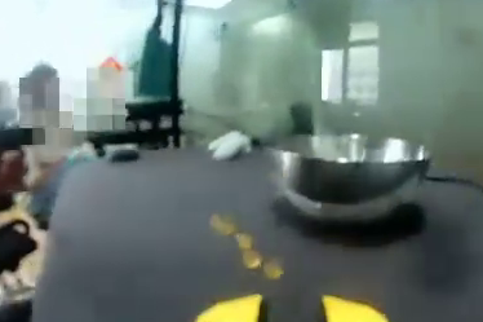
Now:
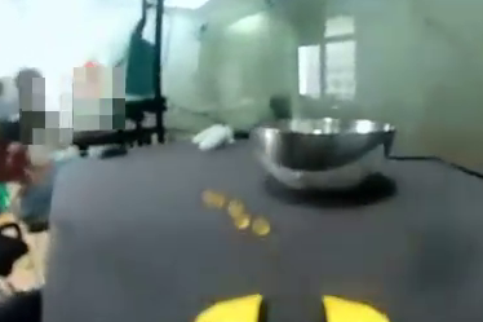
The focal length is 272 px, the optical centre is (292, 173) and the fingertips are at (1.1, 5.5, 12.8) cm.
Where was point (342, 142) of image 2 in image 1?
[371, 172]
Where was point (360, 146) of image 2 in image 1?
[392, 177]
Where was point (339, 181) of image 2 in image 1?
[363, 213]
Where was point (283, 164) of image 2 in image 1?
[301, 192]
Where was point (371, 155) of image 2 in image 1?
[404, 188]
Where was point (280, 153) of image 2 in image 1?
[299, 179]
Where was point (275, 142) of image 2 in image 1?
[293, 167]
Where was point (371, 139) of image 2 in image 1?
[404, 169]
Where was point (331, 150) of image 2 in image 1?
[357, 180]
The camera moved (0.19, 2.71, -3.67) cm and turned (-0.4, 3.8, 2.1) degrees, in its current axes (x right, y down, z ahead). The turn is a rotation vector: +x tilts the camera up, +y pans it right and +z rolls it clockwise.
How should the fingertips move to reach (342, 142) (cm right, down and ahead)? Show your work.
Same point in image 1: (371, 172)
Lens distortion: small
Without the rotation = (371, 172) rotated by (0.4, -3.8, -2.1) degrees = (352, 168)
Shift in y = 168 - 142 = 26 px
Pixels from centre = 168 - 173 = -5 px
Depth = (focal length × move down - pixels from centre × move ahead) / shift = (272 × 2.71 - (-5) × (-3.67)) / 26 = (737.12 - 18.35) / 26 = 718.77 / 26 = 27.6 cm
Right of the camera ≈ 5.3 cm
Down from the camera ≈ -3.2 cm
From the fingertips = (right, down, depth) - fingertips = (5.3, -3.2, 27.6) - (1.1, 5.5, 12.8) = (4.2, -8.7, 14.8) cm
Between the fingers? no
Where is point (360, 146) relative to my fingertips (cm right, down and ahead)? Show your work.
Same point in image 1: (392, 177)
Lens distortion: small
Without the rotation = (392, 177) rotated by (0.4, -3.8, -2.1) degrees = (372, 172)
Shift in y = 172 - 146 = 26 px
Pixels from centre = 172 - 173 = -1 px
Depth = (focal length × move down - pixels from centre × move ahead) / shift = (272 × 2.71 - (-1) × (-3.67)) / 26 = (737.12 - 3.67) / 26 = 733.45 / 26 = 28.2 cm
Right of the camera ≈ 7.3 cm
Down from the camera ≈ -2.8 cm
From the fingertips = (right, down, depth) - fingertips = (7.3, -2.8, 28.2) - (1.1, 5.5, 12.8) = (6.2, -8.3, 15.4) cm
Between the fingers? no
